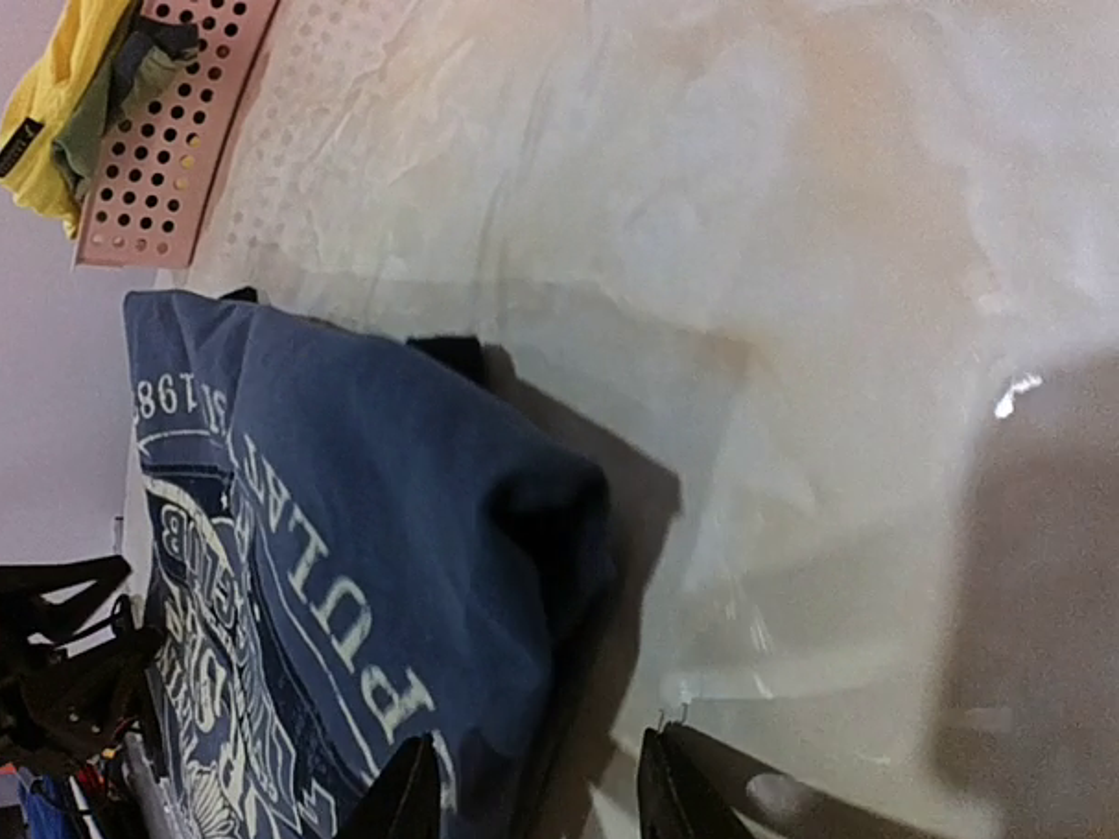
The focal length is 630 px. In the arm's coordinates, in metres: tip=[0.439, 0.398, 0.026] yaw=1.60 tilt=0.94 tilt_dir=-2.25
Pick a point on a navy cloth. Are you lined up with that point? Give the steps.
Navy cloth: pixel (378, 561)
Going straight down, the gripper lands at: (607, 737)
Offset right in the image ≈ -0.032 m
Offset up in the image ≈ 0.034 m
Image right, in the arm's axes = (cos(yaw), sin(yaw)) = (cos(1.60), sin(1.60)) = (-0.029, 1.000)
Image up, in the arm's axes = (-sin(yaw), cos(yaw)) = (-1.000, -0.029)
Move = offset right × image right + offset up × image up = -0.032 × (-0.029, 1.000) + 0.034 × (-1.000, -0.029) = (-0.033, -0.033) m
Target = tip + move = (0.439, 0.398) + (-0.033, -0.033) = (0.406, 0.365) m
Distance to move = √((-0.033)² + (-0.033)²) = 0.047 m
Lined up (within 0.02 m)? 0.047 ≥ 0.02, so no
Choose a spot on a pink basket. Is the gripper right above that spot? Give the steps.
Pink basket: pixel (163, 155)
Going straight down, the gripper lands at: (607, 737)
Offset right in the image ≈ -0.304 m
Offset up in the image ≈ 0.266 m
Image right, in the arm's axes = (cos(yaw), sin(yaw)) = (cos(1.60), sin(1.60)) = (-0.029, 1.000)
Image up, in the arm's axes = (-sin(yaw), cos(yaw)) = (-1.000, -0.029)
Move = offset right × image right + offset up × image up = -0.304 × (-0.029, 1.000) + 0.266 × (-1.000, -0.029) = (-0.257, -0.312) m
Target = tip + move = (0.439, 0.398) + (-0.257, -0.312) = (0.182, 0.086) m
Distance to move = √((-0.257)² + (-0.312)²) = 0.404 m
Lined up (within 0.02 m)? 0.404 ≥ 0.02, so no
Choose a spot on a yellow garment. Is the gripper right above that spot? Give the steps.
Yellow garment: pixel (47, 96)
Going straight down, the gripper lands at: (607, 737)
Offset right in the image ≈ -0.270 m
Offset up in the image ≈ 0.269 m
Image right, in the arm's axes = (cos(yaw), sin(yaw)) = (cos(1.60), sin(1.60)) = (-0.029, 1.000)
Image up, in the arm's axes = (-sin(yaw), cos(yaw)) = (-1.000, -0.029)
Move = offset right × image right + offset up × image up = -0.270 × (-0.029, 1.000) + 0.269 × (-1.000, -0.029) = (-0.261, -0.278) m
Target = tip + move = (0.439, 0.398) + (-0.261, -0.278) = (0.178, 0.120) m
Distance to move = √((-0.261)² + (-0.278)²) = 0.381 m
Lined up (within 0.02 m)? 0.381 ≥ 0.02, so no
